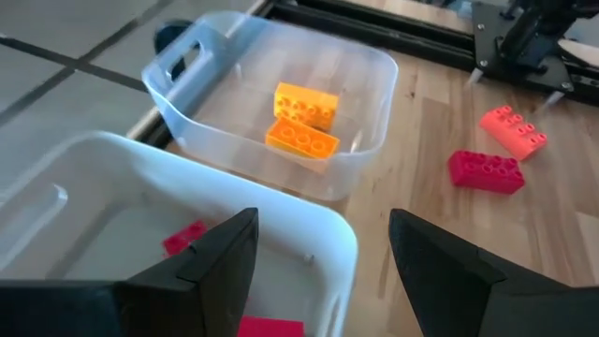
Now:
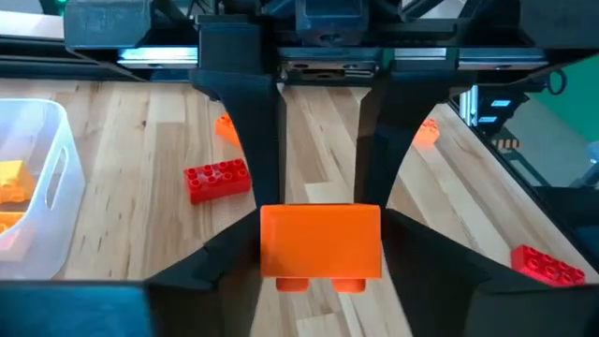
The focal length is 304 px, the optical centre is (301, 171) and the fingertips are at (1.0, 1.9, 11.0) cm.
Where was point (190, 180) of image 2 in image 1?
[463, 161]
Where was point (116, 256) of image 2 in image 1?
[387, 203]
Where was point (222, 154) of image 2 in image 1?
[485, 148]
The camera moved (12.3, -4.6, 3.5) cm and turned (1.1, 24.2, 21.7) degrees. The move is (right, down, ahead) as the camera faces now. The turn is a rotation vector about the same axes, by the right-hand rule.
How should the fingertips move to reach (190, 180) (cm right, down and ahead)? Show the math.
Same point in image 1: (463, 161)
Lens distortion: small
Without the rotation = (463, 161) rotated by (-1.1, -24.2, -21.7) degrees = (312, 138)
Parallax in x = 312 - 190 = 122 px
Pixels from centre = 312 - 301 = 11 px
Depth = (focal length * move right - pixels from centre * move ahead) / parallax = (304 * 12.3 - 11 * 3.5) / 122 = (3739.2 - 38.5) / 122 = 3700.7 / 122 = 30.3 cm
Right of the camera = (x - centre x) * depth / focal length = (190 - 301) * 30.3 / 304 = -11.1 cm
Down from the camera = (y - centre y) * depth / focal length = (180 - 171) * 30.3 / 304 = 0.9 cm
From the fingertips = (right, down, depth) - fingertips = (-11.1, 0.9, 30.3) - (1.0, 1.9, 11.0) = (-12.1, -1.0, 19.3) cm
Would closing now pinch that exact spot? no
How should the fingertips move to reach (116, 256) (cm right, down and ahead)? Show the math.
Same point in image 1: (387, 203)
Lens distortion: small
Without the rotation = (387, 203) rotated by (-1.1, -24.2, -21.7) degrees = (266, 199)
Parallax in x = 266 - 116 = 150 px
Pixels from centre = 266 - 301 = -35 px
Depth = (focal length * move right - pixels from centre * move ahead) / parallax = (304 * 12.3 - (-35) * 3.5) / 150 = (3739.2 - (-122.5)) / 150 = 3861.7 / 150 = 25.7 cm
Right of the camera: about -15.8 cm
Down from the camera: about 7.2 cm
From the fingertips = (right, down, depth) - fingertips = (-15.8, 7.2, 25.7) - (1.0, 1.9, 11.0) = (-16.8, 5.3, 14.7) cm
Would closing now pinch that exact spot? no
